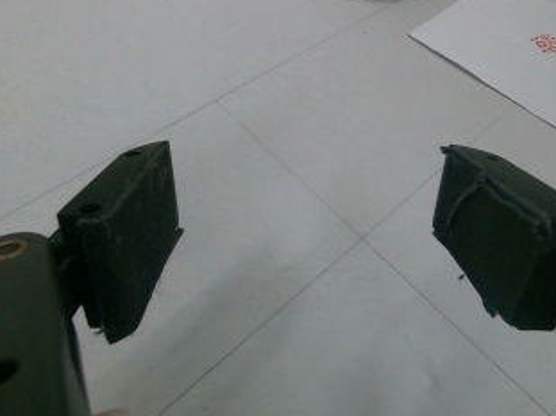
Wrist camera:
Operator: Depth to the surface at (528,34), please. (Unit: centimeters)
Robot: 21.6
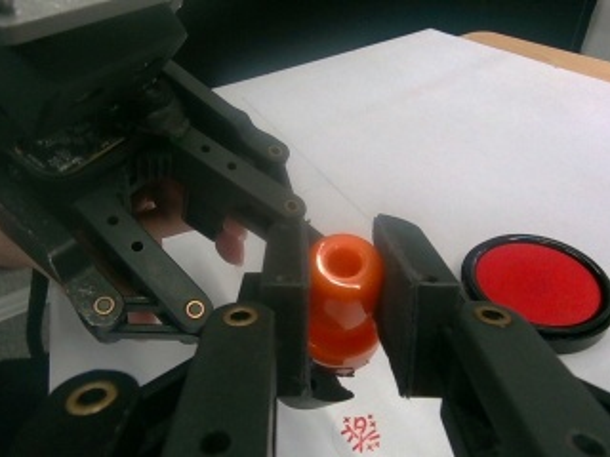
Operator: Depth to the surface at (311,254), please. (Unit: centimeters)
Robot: 9.6
